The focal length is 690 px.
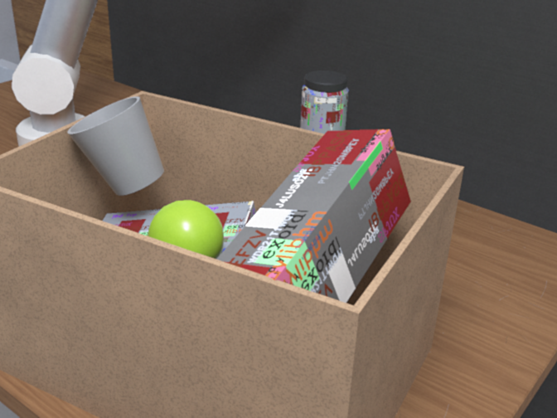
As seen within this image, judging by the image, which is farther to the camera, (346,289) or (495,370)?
(495,370)

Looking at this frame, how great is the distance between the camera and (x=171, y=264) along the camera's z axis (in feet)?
1.71

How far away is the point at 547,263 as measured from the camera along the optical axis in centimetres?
91.8

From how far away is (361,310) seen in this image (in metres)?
0.46

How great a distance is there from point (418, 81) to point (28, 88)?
2.111ft

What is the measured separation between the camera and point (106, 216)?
0.77 m

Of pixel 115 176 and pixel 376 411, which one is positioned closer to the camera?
pixel 376 411

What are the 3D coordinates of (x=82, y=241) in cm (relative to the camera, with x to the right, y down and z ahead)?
(-15.8, 2.6, 55.9)

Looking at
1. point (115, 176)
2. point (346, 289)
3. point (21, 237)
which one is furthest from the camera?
point (115, 176)

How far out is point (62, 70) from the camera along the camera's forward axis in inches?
42.96

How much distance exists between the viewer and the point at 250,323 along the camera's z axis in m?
0.51

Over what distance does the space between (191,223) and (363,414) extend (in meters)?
0.21

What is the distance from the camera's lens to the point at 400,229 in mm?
710

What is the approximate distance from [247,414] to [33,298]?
0.23 m

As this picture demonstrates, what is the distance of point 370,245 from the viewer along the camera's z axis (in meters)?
0.59

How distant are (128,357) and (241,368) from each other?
11.9 centimetres

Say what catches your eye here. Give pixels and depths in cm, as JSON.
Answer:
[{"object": "cup", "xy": [120, 145], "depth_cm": 67.4}, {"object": "box", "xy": [327, 216], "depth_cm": 53.1}]

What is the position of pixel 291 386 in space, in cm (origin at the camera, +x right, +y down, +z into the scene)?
(1.0, 13.1, 51.3)
